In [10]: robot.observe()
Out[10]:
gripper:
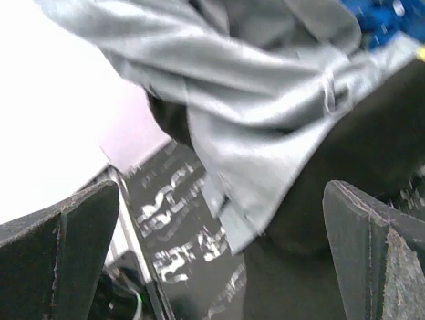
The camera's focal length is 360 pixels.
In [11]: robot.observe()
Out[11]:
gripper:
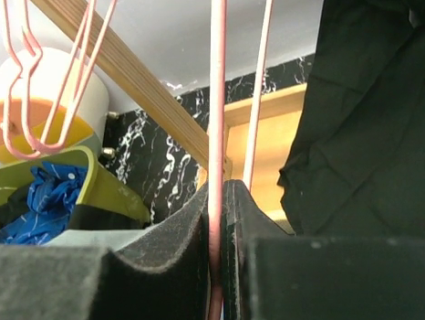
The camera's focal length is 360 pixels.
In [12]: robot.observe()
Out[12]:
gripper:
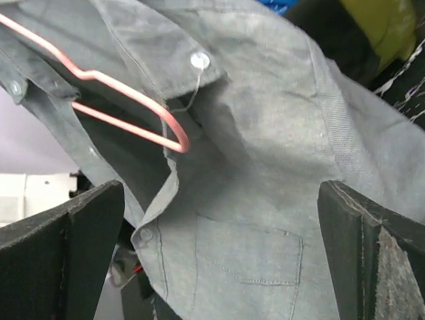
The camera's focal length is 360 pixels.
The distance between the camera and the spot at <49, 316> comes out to 9.1 cm.
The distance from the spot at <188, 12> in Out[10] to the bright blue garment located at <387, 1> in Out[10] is 27.1 cm.
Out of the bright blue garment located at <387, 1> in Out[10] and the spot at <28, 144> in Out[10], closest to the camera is the bright blue garment located at <387, 1> in Out[10].
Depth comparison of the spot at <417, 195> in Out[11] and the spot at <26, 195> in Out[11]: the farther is the spot at <26, 195> in Out[11].
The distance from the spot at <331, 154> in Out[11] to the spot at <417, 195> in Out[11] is 13.9 cm.
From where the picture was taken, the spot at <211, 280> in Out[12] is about 28.6 cm away.
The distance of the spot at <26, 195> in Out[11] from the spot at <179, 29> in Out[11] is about 45.3 cm.
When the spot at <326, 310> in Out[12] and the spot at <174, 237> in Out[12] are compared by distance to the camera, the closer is the spot at <326, 310> in Out[12].
